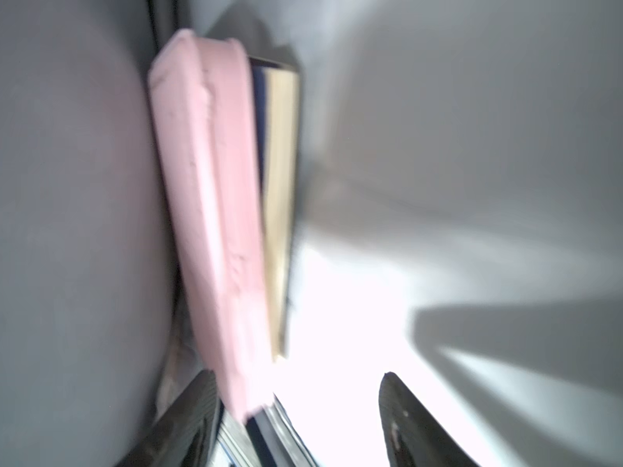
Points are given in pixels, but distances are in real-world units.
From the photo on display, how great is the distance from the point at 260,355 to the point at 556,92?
0.511ft

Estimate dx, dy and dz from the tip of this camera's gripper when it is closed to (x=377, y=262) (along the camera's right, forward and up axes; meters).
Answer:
(0.034, 0.021, 0.038)

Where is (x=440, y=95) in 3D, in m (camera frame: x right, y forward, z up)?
(0.036, 0.076, 0.037)

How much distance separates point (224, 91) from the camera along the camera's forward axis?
0.334 feet

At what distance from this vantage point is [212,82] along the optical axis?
9.9 centimetres

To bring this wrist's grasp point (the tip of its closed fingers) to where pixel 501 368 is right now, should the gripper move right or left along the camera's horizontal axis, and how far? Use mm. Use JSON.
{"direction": "right", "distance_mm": 67}

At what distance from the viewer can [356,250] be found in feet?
0.403

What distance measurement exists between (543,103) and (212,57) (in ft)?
0.339

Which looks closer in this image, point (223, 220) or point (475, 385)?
point (475, 385)

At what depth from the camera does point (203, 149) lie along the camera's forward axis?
10.4 centimetres

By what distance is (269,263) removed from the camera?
0.484 feet

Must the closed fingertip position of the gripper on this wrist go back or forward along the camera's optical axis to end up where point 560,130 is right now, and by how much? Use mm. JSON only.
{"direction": "back", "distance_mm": 31}

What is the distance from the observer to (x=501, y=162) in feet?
0.239

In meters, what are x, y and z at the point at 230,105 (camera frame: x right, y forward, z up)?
(-0.033, 0.104, 0.049)

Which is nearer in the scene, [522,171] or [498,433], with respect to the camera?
[522,171]

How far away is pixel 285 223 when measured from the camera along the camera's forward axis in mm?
146

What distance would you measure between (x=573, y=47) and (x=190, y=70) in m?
0.108

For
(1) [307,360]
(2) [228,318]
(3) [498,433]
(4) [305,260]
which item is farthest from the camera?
(1) [307,360]

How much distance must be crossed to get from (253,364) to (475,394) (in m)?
0.107

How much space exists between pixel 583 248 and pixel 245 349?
14.0 cm

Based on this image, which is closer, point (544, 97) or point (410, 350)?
point (544, 97)

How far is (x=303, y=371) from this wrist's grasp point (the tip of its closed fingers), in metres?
0.099

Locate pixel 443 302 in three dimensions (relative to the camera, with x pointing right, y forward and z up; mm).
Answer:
(48, 98, -24)

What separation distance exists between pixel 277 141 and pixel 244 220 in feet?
0.125

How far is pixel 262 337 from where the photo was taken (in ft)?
0.483

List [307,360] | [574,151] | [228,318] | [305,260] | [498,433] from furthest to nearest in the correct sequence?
1. [307,360]
2. [305,260]
3. [228,318]
4. [498,433]
5. [574,151]

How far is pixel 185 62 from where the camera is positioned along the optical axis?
3.72 inches
